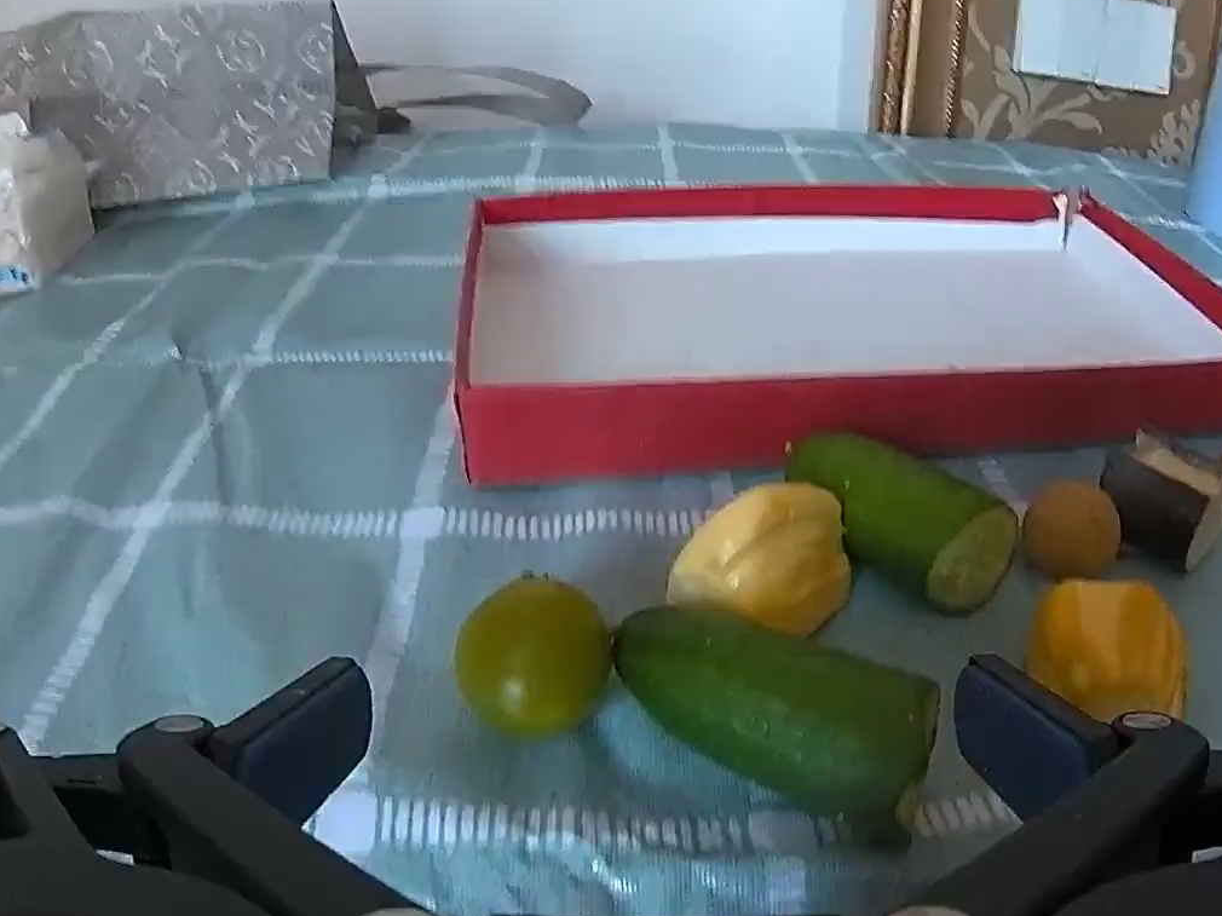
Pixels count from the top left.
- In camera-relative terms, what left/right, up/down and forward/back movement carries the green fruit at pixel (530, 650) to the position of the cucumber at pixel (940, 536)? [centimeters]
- right: 9.6 centimetres, up: 2.0 centimetres and forward: 3.6 centimetres
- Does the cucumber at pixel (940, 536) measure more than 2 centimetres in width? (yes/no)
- yes
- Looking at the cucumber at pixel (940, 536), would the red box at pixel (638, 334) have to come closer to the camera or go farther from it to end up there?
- closer
